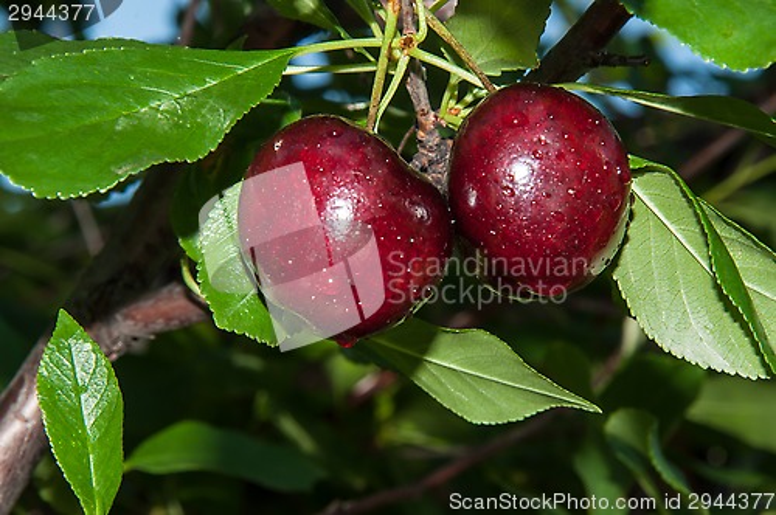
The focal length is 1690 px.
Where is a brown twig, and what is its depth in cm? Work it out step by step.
Position in the image: (427, 132)
Endpoints: (413, 62), (443, 193)
Size in the image = √((443 − 413)² + (193 − 62)²) = 134 px
Real size ≈ 1.4 cm
Depth = focal length × real size ÷ size in the image = 1690 × 1.4 ÷ 134 = 17.7 cm
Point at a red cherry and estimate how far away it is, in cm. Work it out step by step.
Position in the image: (340, 231)
Endpoints: (294, 123), (382, 328)
Size in the image = √((382 − 294)² + (328 − 123)²) = 223 px
Real size ≈ 2.1 cm
Depth = focal length × real size ÷ size in the image = 1690 × 2.1 ÷ 223 = 15.9 cm
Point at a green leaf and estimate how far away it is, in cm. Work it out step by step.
Position in the image: (469, 371)
Endpoints: (367, 340), (596, 411)
Size in the image = √((596 − 367)² + (411 − 340)²) = 240 px
Real size ≈ 2.7 cm
Depth = focal length × real size ÷ size in the image = 1690 × 2.7 ÷ 240 = 19.0 cm
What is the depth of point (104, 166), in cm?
15.7
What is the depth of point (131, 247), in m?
0.22
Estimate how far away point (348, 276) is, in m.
0.16
